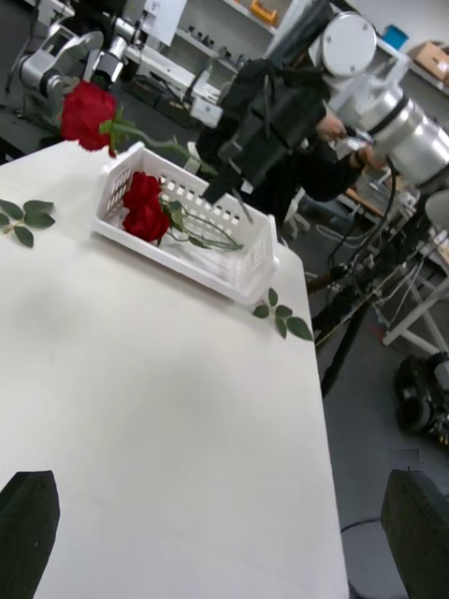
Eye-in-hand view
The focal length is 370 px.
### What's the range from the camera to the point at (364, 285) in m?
Roughly 1.018 m from the viewpoint.

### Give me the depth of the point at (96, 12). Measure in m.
Approximately 1.834 m.

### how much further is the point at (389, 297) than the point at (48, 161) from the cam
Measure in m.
2.547 m behind.

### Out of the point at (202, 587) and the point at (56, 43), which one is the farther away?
Farther: the point at (56, 43)

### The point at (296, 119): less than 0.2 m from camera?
No

